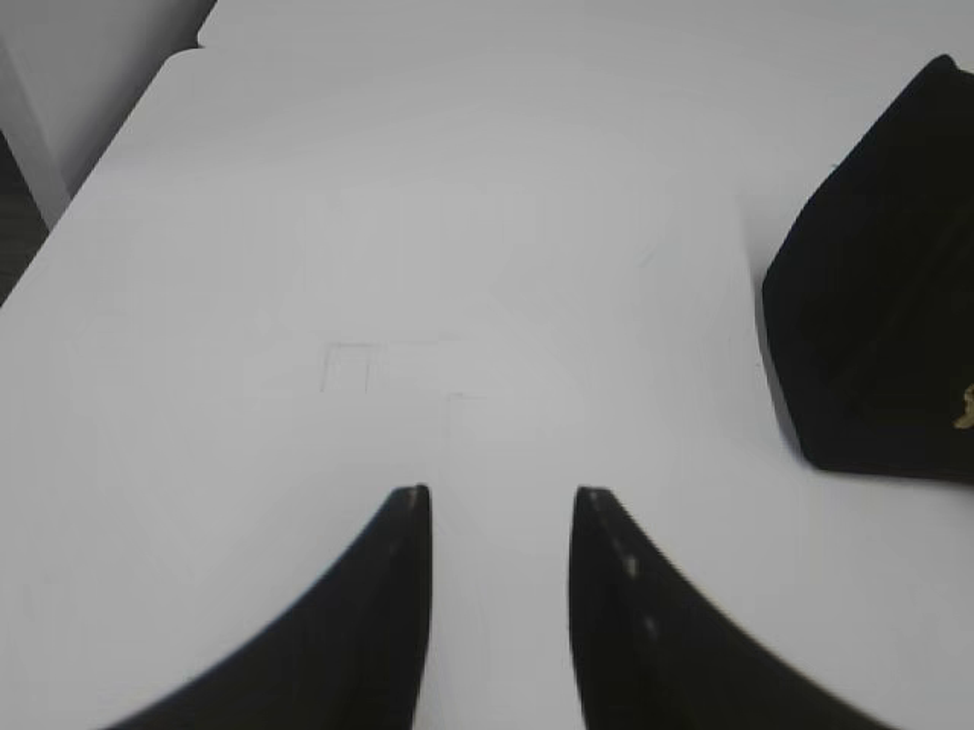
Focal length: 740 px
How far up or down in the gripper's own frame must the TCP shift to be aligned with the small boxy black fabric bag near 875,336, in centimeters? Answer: down: 4.9 cm
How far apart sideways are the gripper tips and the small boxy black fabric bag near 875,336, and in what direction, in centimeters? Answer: right: 17.9 cm
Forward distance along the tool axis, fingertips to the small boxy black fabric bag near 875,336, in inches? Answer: 9.3 in
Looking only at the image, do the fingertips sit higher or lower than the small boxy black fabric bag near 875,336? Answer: lower
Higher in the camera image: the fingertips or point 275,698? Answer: the fingertips
